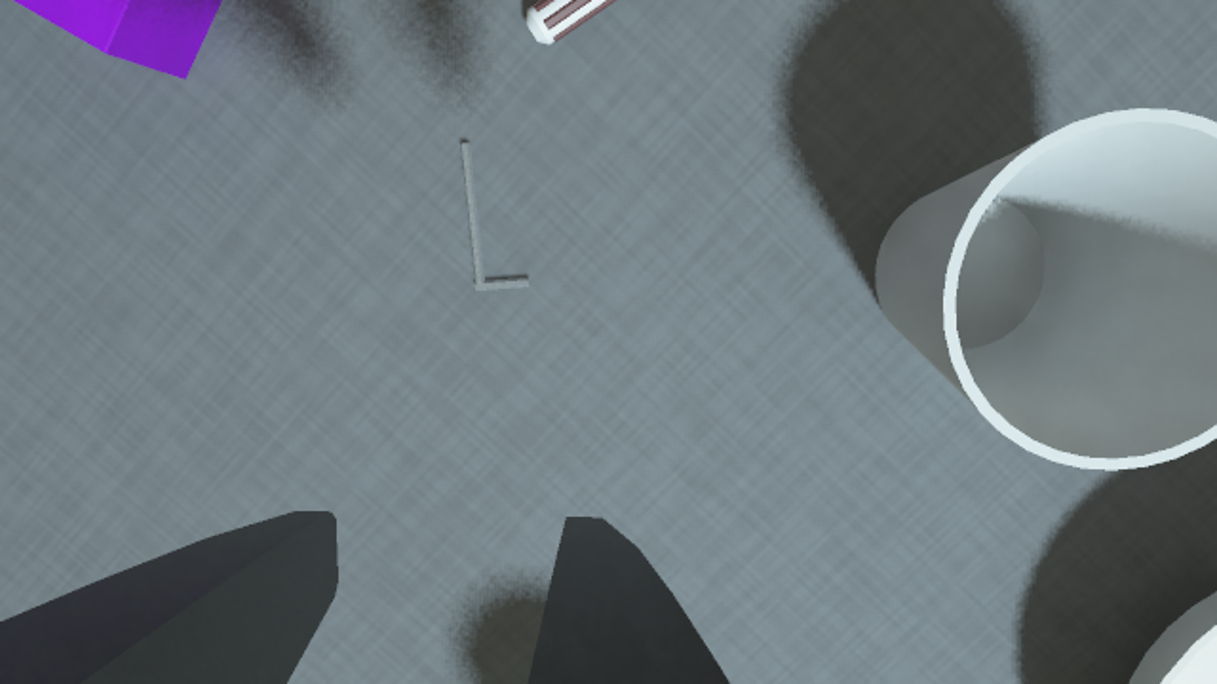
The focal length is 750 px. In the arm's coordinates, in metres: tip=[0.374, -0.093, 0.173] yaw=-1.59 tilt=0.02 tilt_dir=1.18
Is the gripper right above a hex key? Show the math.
Hex key: pixel (476, 230)
Spot straight below the gripper: (548, 367)
Gap right in the picture ~ -0.027 m
Gap up in the picture ~ 0.050 m
Picture right, in the arm's axes = (cos(yaw), sin(yaw)) = (cos(-1.59), sin(-1.59)) = (-0.019, -1.000)
Picture up, in the arm's axes = (-sin(yaw), cos(yaw)) = (1.000, -0.019)
Move = gap right * picture right + gap up * picture up = -0.027 * (-0.019, -1.000) + 0.050 * (1.000, -0.019) = (0.051, 0.026) m
Target = tip + move = (0.374, -0.093) + (0.051, 0.026) = (0.425, -0.067) m
Distance to move = sqrt(0.051**2 + 0.026**2) = 0.057 m
Lined up (within 0.02 m)? 0.057 >= 0.02, so no
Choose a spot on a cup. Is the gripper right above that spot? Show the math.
Cup: pixel (1073, 289)
Spot straight below the gripper: (548, 367)
Gap right in the picture ~ 0.179 m
Gap up in the picture ~ 0.035 m
Picture right, in the arm's axes = (cos(yaw), sin(yaw)) = (cos(-1.59), sin(-1.59)) = (-0.019, -1.000)
Picture up, in the arm's axes = (-sin(yaw), cos(yaw)) = (1.000, -0.019)
Move = gap right * picture right + gap up * picture up = 0.179 * (-0.019, -1.000) + 0.035 * (1.000, -0.019) = (0.032, -0.180) m
Target = tip + move = (0.374, -0.093) + (0.032, -0.180) = (0.406, -0.273) m
Distance to move = sqrt(0.032**2 + (-0.180)**2) = 0.183 m
Lined up (within 0.02 m)? 0.183 >= 0.02, so no
